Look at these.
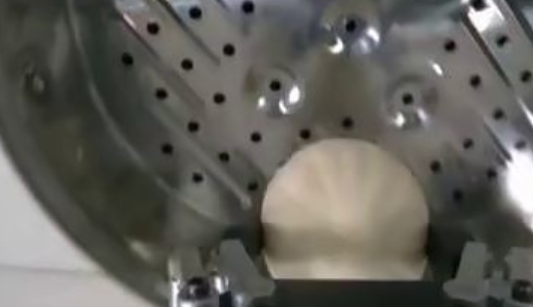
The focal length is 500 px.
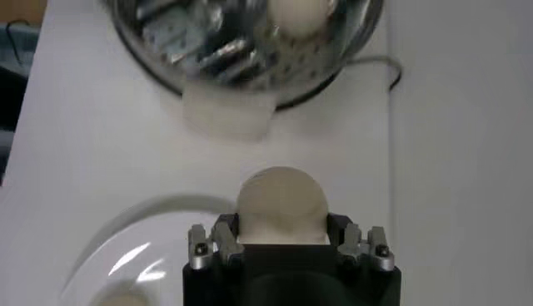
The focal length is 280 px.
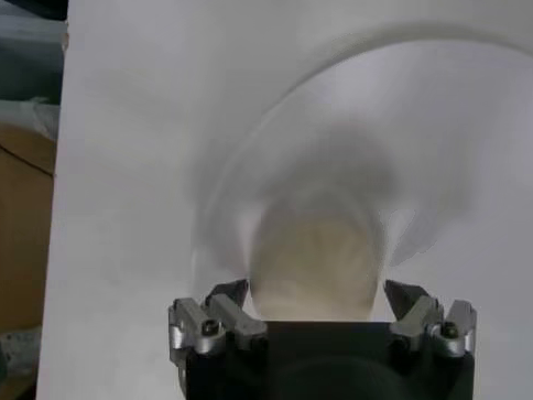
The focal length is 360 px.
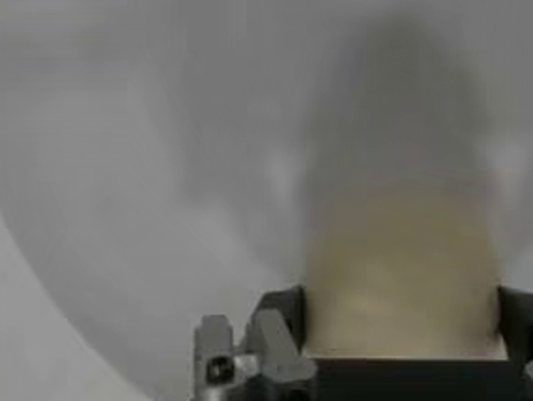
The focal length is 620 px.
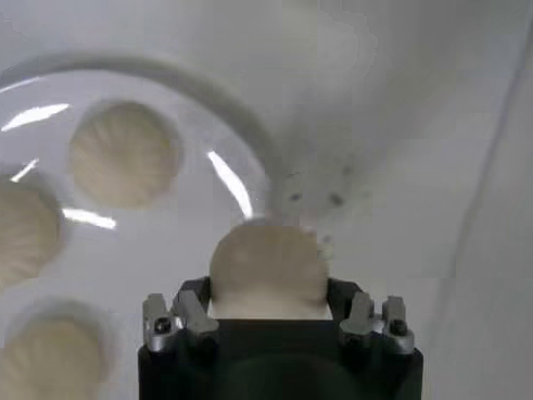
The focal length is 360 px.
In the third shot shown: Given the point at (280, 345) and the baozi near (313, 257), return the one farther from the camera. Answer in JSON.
{"answer": "baozi near (313, 257)"}
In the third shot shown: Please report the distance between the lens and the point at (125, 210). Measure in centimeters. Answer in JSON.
{"answer_cm": 25.1}
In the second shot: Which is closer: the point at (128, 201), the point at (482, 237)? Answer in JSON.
{"answer": "point at (128, 201)"}
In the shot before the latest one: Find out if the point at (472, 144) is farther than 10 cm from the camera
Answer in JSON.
{"answer": true}
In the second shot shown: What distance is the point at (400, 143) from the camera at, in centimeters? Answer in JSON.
{"answer_cm": 51.4}
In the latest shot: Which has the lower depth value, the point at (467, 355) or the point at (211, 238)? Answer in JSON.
{"answer": "point at (211, 238)"}
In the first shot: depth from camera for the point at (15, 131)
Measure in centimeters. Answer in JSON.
{"answer_cm": 24.7}
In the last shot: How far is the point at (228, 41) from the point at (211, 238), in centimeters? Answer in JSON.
{"answer_cm": 19.1}
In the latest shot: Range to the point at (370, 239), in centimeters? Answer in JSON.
{"answer_cm": 39.8}
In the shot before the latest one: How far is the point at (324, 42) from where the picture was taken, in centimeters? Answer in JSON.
{"answer_cm": 22.3}
